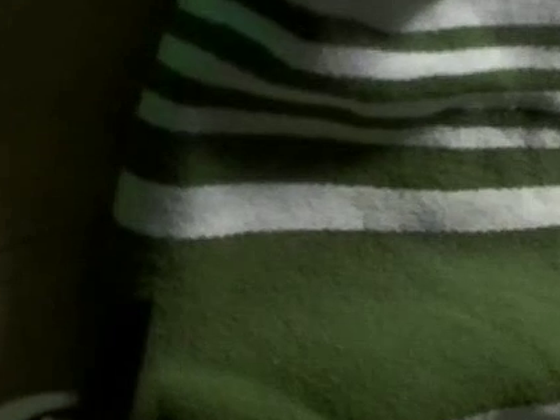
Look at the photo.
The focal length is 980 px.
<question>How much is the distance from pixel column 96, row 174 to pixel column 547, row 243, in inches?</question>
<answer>Approximately 5.4 in.</answer>
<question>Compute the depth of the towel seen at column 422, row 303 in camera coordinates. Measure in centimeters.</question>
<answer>Approximately 25.3 cm.</answer>
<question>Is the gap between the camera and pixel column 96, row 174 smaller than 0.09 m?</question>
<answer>No.</answer>
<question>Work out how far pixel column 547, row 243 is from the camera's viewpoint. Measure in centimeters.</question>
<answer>Approximately 28.4 cm.</answer>
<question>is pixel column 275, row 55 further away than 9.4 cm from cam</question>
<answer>Yes.</answer>
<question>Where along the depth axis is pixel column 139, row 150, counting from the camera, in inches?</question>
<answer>Approximately 7.9 in.</answer>
